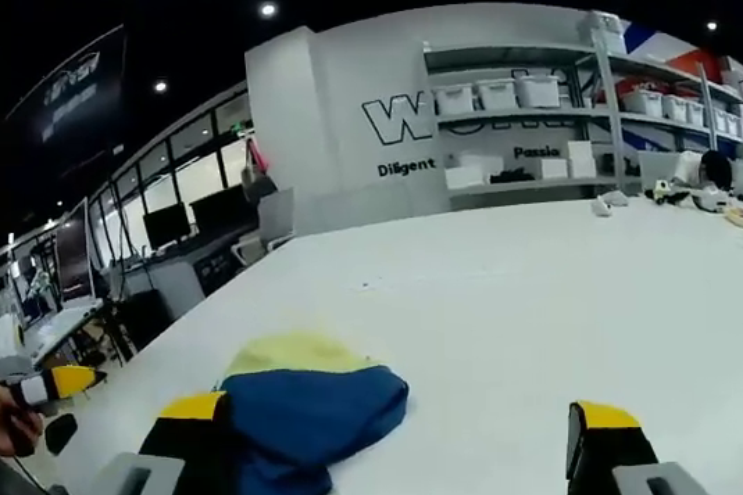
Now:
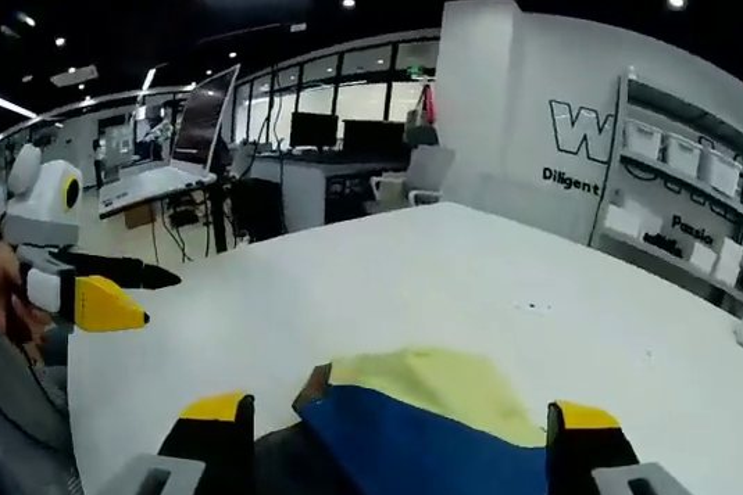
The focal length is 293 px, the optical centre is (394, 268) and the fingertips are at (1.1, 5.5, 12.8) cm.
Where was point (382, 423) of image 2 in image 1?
[237, 390]
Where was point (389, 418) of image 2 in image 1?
[240, 385]
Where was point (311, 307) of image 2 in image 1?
[202, 356]
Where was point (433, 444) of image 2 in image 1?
[271, 389]
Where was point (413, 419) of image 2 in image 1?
[254, 380]
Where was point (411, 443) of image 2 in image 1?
[255, 394]
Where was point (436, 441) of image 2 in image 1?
[272, 387]
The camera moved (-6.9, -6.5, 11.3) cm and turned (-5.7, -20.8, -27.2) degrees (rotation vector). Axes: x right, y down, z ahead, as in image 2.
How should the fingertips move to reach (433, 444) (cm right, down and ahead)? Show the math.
Match in image 1: (271, 389)
Lens distortion: too large to triangulate
Depth ≈ 15.3 cm
Right of the camera ≈ 2.4 cm
Down from the camera ≈ 10.7 cm
From the fingertips = (right, down, depth) - fingertips = (2.4, 10.7, 15.3) - (1.1, 5.5, 12.8) = (1.3, 5.2, 2.5) cm
If I closed now, would that point be between the fingertips? no
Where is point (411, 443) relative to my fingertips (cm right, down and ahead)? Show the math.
Match in image 1: (255, 394)
Lens distortion: too large to triangulate
Depth ≈ 15.1 cm
Right of the camera ≈ 1.0 cm
Down from the camera ≈ 10.4 cm
From the fingertips = (right, down, depth) - fingertips = (1.0, 10.4, 15.1) - (1.1, 5.5, 12.8) = (-0.1, 4.9, 2.3) cm
If I closed now, would that point be between the fingertips? no
